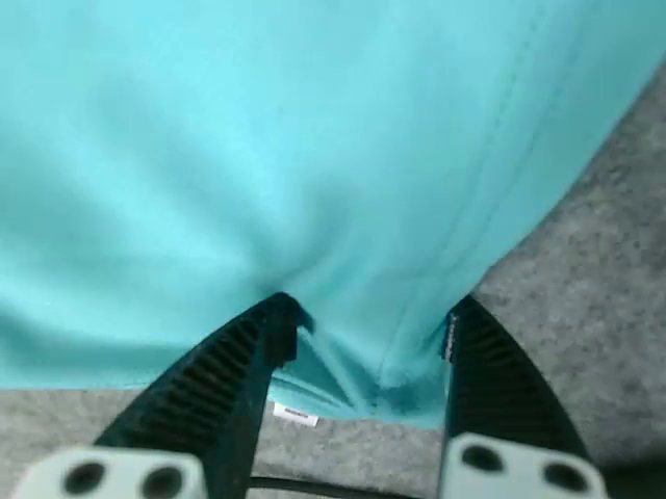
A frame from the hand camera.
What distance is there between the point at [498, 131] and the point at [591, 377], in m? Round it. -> 0.08 m.
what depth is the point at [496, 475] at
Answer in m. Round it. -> 0.07 m.
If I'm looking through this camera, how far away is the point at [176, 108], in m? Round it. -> 0.10 m.
